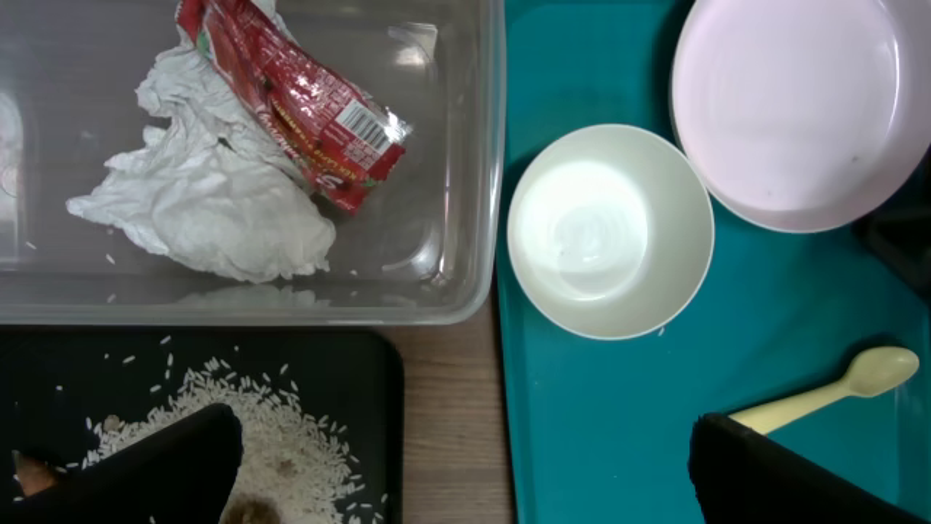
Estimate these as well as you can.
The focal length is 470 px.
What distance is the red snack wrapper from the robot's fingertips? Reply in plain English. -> Straight-line range from the fingertips to the red snack wrapper: 8.2 inches.
